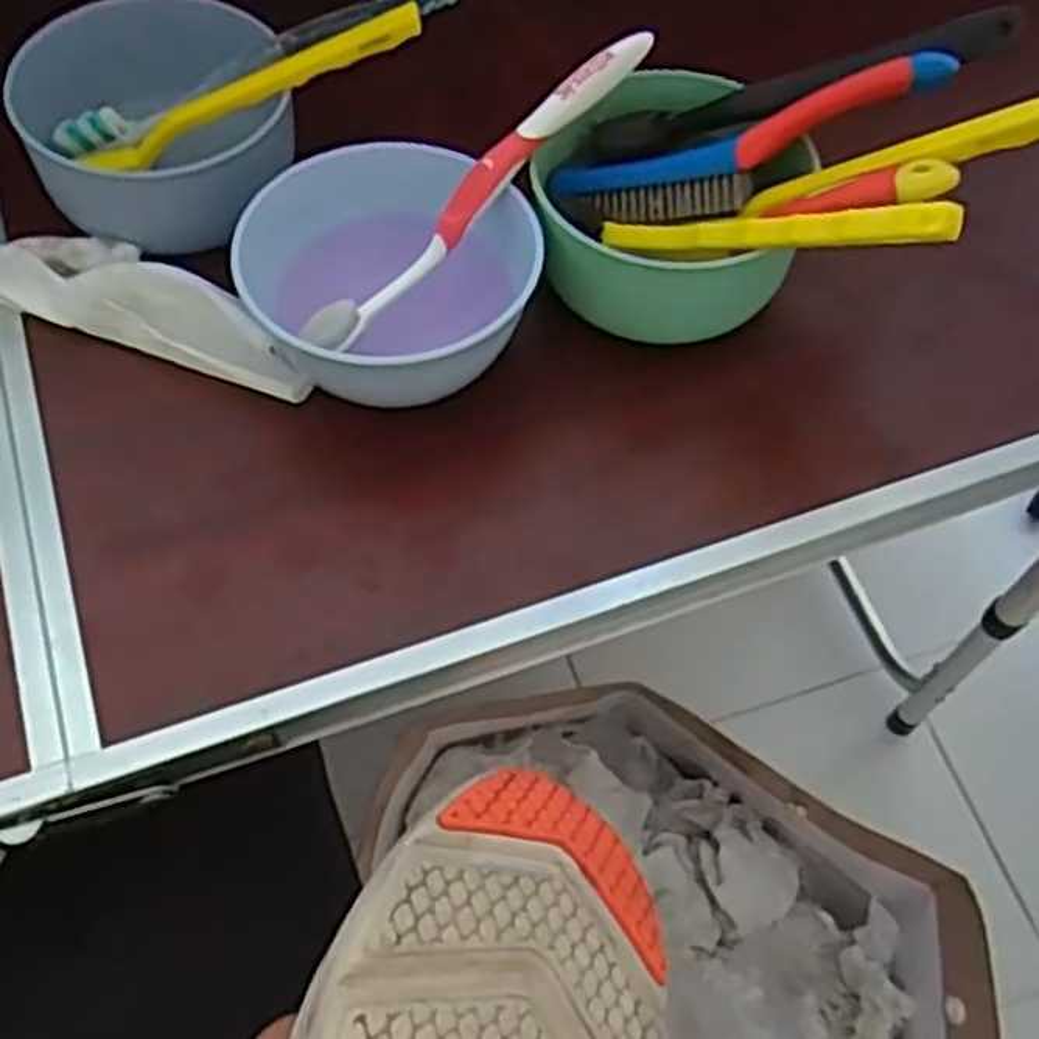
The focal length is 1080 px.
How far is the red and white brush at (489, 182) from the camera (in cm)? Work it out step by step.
Edge pixels: (315, 347), (651, 31)
Actual span parallel to the image plane ≈ 17.8 cm
Span in pixels = sqrt((651 - 315)^2 + (347 - 31)^2) = 461 px
Distance = focal length * actual span / span in pixels = 1080 * 17.8 / 461 = 41.7 cm
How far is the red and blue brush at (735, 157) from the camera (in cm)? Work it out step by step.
Edge pixels: (552, 201), (959, 67)
Actual span parallel to the image plane ≈ 16.6 cm
Span in pixels = sqrt((959 - 552)^2 + (201 - 67)^2) = 428 px
Distance = focal length * actual span / span in pixels = 1080 * 16.6 / 428 = 41.9 cm
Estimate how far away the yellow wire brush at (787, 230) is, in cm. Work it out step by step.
Edge pixels: (604, 243), (963, 221)
Actual span parallel to the image plane ≈ 12.9 cm
Span in pixels = sqrt((963 - 604)^2 + (243 - 221)^2) = 360 px
Distance = focal length * actual span / span in pixels = 1080 * 12.9 / 360 = 38.7 cm
